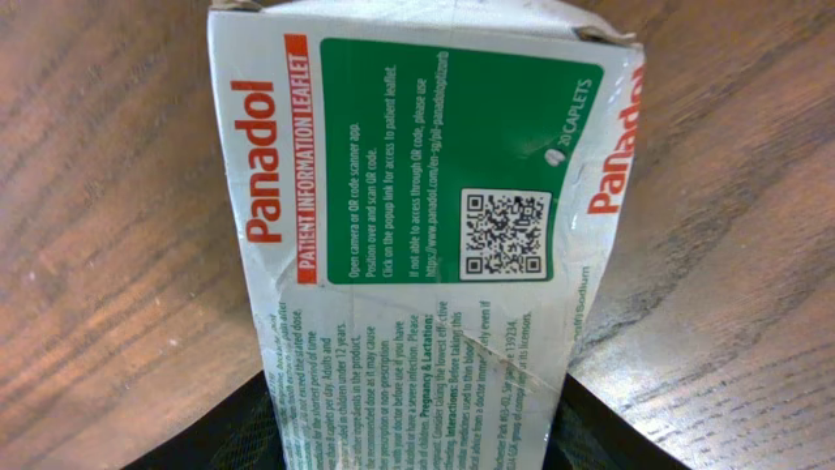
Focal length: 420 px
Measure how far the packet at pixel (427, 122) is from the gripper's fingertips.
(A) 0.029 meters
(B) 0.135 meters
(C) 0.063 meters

(C) 0.063 meters

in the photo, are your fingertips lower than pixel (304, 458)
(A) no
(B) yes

(A) no

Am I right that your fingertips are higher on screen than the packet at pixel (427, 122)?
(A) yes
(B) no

(B) no

